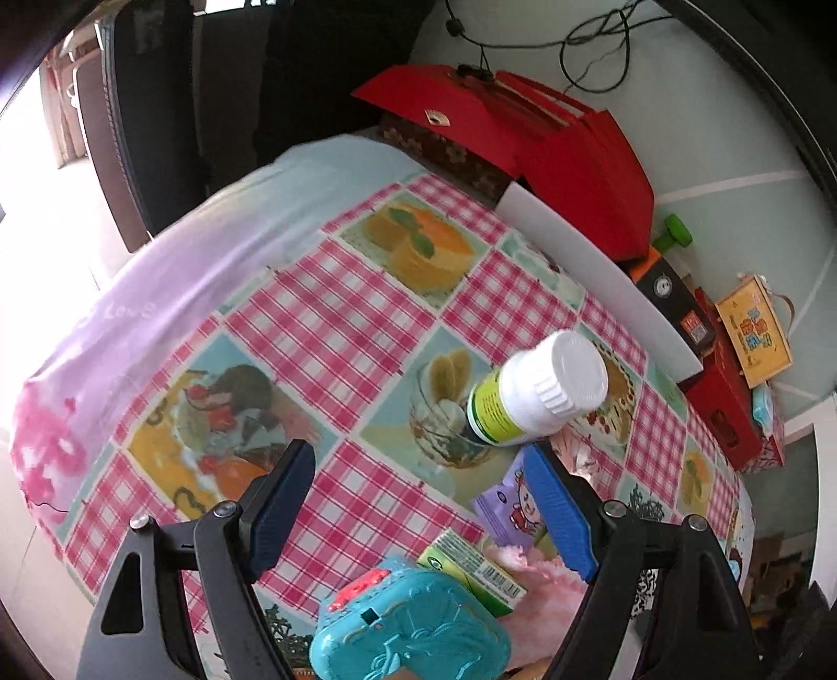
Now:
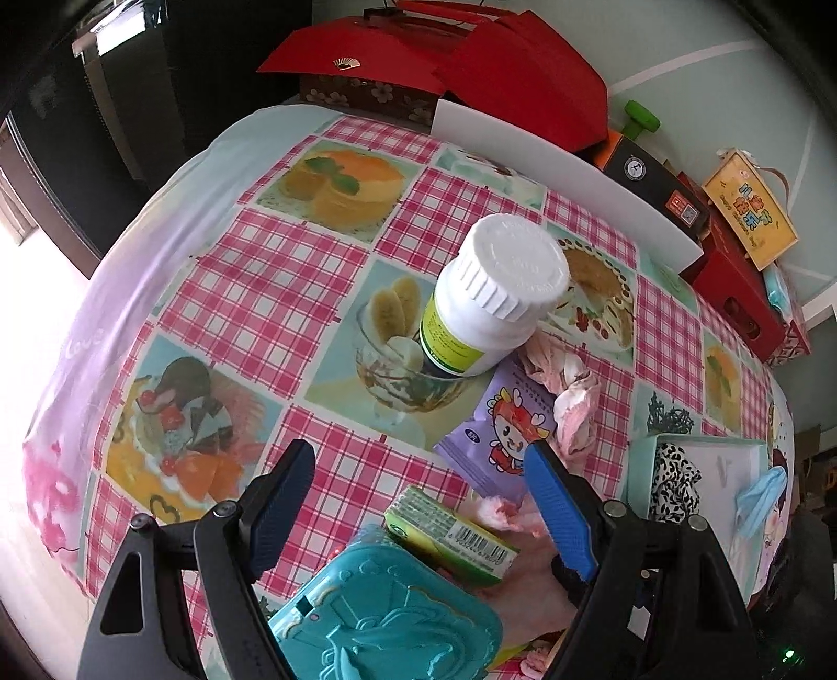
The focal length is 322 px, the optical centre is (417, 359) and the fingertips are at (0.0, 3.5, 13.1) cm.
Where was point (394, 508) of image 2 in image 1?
[437, 544]
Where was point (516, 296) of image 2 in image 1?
[572, 401]
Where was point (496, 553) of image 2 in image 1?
[511, 589]
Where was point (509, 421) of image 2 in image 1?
[528, 490]
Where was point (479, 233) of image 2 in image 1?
[556, 346]
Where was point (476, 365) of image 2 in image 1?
[511, 441]
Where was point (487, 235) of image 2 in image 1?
[560, 348]
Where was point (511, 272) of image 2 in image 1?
[572, 381]
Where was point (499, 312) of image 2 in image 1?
[555, 409]
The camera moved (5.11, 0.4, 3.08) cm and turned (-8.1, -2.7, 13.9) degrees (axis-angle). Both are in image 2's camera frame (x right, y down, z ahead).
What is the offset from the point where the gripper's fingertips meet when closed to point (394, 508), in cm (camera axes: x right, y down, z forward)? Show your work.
Match in image 1: (437, 544)
Lens distortion: too large to triangulate
Depth by eye ~ 13.8 cm
Right of the camera ~ -1.1 cm
Down from the camera ~ 6.9 cm
From the fingertips = (right, down, depth) - fingertips = (-1.1, 6.9, 13.8) - (0.0, 3.5, 13.1) = (-1.1, 3.4, 0.7) cm
If I closed now, would that point be between the fingertips? no
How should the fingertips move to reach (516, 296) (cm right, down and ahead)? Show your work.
Match in image 1: (572, 401)
Lens distortion: too large to triangulate
Depth by eye ~ 12.2 cm
Right of the camera ~ 3.9 cm
Down from the camera ~ -2.5 cm
From the fingertips = (right, down, depth) - fingertips = (3.9, -2.5, 12.2) - (0.0, 3.5, 13.1) = (3.9, -6.0, -0.9) cm
If I closed now, would that point be between the fingertips? no
